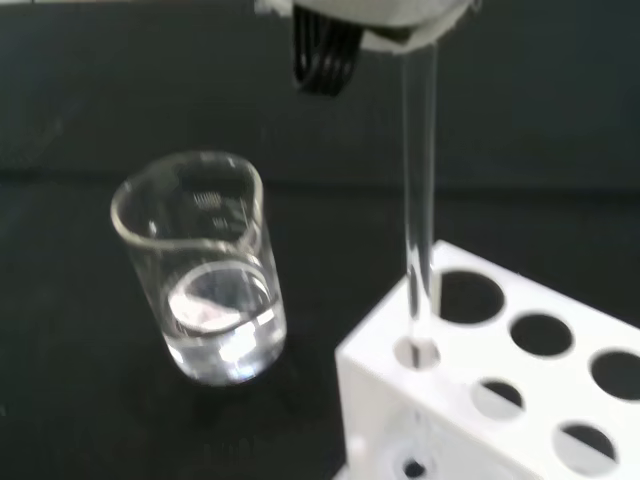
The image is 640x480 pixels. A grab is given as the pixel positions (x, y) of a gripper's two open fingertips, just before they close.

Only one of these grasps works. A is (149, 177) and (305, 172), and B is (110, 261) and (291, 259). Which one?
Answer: B

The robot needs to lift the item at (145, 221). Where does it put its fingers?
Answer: [[107, 271], [290, 218]]

